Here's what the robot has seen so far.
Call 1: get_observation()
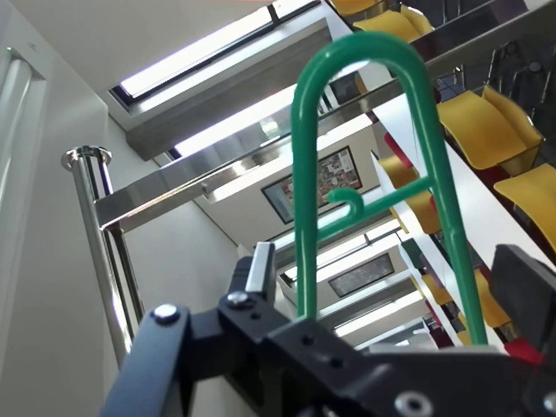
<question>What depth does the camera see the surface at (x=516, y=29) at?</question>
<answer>0.29 meters</answer>
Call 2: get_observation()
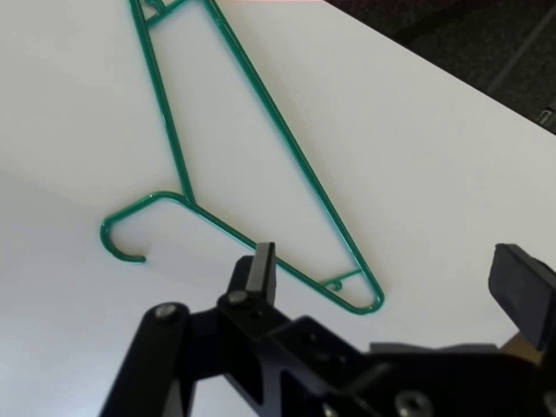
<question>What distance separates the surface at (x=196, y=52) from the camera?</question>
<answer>0.33 meters</answer>
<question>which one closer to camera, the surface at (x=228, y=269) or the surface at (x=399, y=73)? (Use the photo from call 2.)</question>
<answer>the surface at (x=399, y=73)</answer>
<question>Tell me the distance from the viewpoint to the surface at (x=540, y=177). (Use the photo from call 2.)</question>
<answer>0.35 meters</answer>
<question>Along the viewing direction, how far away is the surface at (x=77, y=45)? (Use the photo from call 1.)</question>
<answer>3.36 meters</answer>
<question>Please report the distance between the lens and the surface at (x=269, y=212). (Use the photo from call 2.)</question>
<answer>0.40 meters</answer>
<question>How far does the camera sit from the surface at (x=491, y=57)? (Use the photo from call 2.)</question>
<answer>0.99 meters</answer>
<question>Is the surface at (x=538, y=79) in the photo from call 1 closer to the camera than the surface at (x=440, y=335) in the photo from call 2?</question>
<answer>no</answer>
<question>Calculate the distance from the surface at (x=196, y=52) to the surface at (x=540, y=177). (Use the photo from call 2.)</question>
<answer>0.32 meters</answer>
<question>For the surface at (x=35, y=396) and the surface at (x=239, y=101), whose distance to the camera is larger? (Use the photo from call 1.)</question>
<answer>the surface at (x=239, y=101)</answer>
